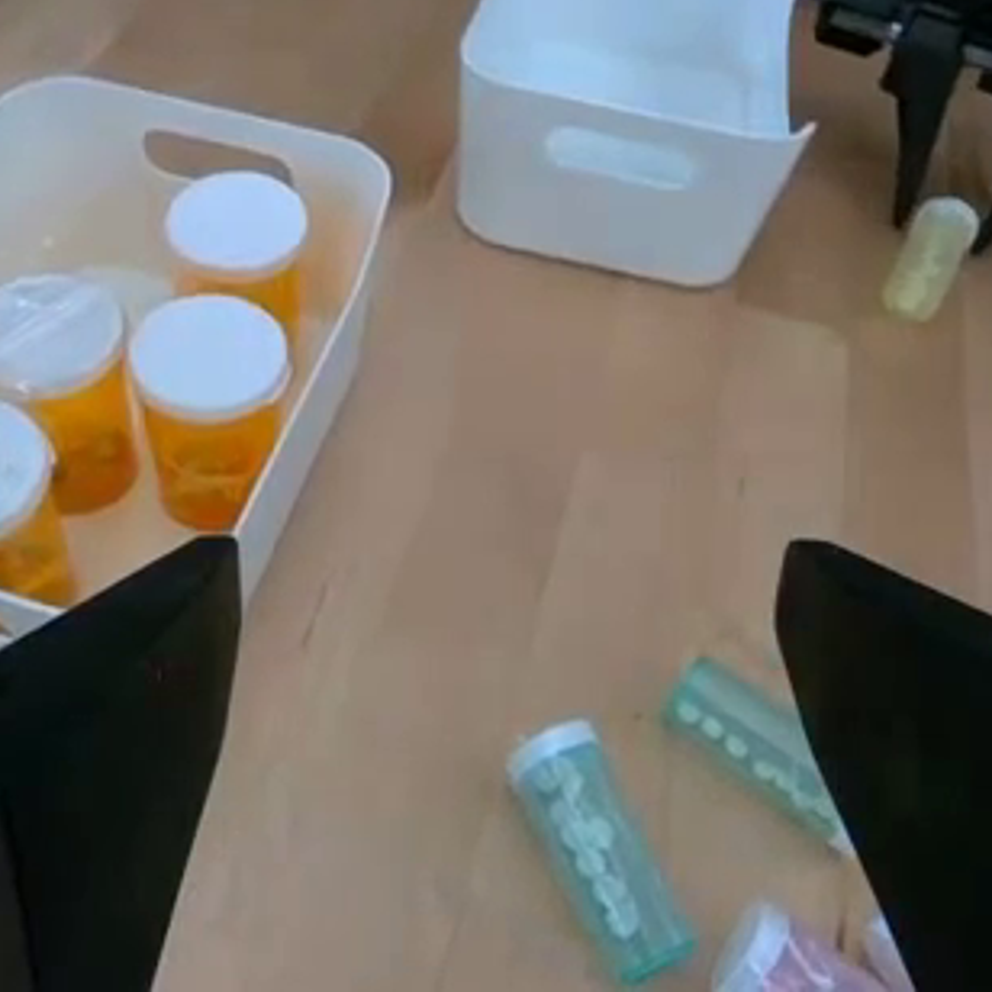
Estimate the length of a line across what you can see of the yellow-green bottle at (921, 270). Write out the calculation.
Physical size ≈ 5.3 cm
Edges: (899, 316), (957, 201)
Apparent size = sqrt((957 - 899)^2 + (316 - 201)^2) = 129 px
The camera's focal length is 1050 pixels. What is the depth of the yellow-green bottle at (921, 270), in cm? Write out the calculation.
Distance from the camera = focal length * physical size / apparent size = 1050 * 5.3 / 129 = 43.1 cm
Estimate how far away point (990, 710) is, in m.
0.072
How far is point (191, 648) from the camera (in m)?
0.090
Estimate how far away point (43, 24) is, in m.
0.552
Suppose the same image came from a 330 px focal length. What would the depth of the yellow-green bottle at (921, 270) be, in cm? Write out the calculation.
Distance from the camera = focal length * physical size / apparent size = 330 * 5.3 / 129 = 13.6 cm
